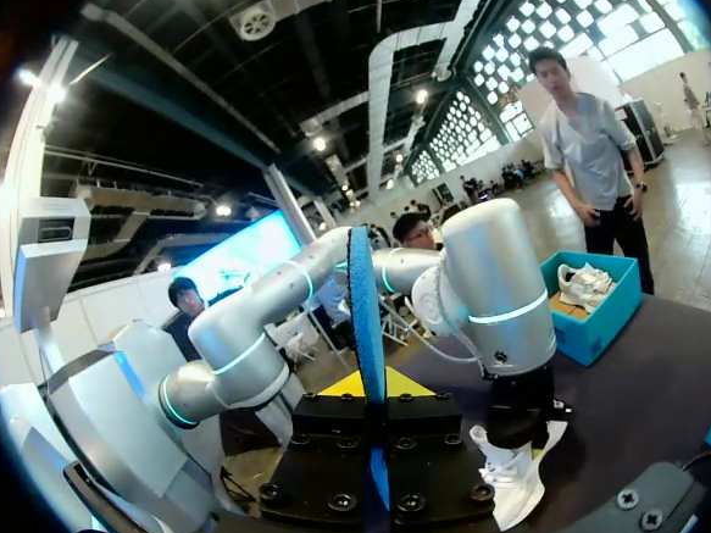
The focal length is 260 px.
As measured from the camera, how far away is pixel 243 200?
6214 mm

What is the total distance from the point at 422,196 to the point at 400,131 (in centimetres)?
248.8

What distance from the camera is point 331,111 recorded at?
5.510m

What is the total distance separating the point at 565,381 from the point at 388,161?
7960 millimetres

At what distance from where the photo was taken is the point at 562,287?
2.089 feet

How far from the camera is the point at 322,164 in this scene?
286.82 inches

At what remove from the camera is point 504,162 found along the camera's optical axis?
6188 mm

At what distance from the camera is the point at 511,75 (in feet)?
13.690

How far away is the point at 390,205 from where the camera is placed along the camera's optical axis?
710.3 cm

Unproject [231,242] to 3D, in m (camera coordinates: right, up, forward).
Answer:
(-0.967, 0.192, 1.822)

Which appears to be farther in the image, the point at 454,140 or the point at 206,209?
the point at 454,140

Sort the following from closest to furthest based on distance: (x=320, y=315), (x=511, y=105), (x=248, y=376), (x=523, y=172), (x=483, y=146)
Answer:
(x=248, y=376) → (x=320, y=315) → (x=511, y=105) → (x=523, y=172) → (x=483, y=146)

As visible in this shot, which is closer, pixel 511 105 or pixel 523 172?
pixel 511 105

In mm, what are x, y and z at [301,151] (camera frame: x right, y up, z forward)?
(-1471, 3042, 6265)

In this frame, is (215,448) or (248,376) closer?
(248,376)

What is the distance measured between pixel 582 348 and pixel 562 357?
0.096 metres

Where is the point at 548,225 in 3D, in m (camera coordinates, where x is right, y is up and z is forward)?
(3.174, 0.726, 3.351)

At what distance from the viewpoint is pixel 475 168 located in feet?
21.946

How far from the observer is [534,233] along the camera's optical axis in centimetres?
342.3

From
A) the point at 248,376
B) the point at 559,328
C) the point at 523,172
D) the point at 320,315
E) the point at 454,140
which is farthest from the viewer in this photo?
the point at 454,140

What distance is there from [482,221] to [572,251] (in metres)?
0.735

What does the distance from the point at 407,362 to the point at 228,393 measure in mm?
784

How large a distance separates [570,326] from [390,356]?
254.3cm
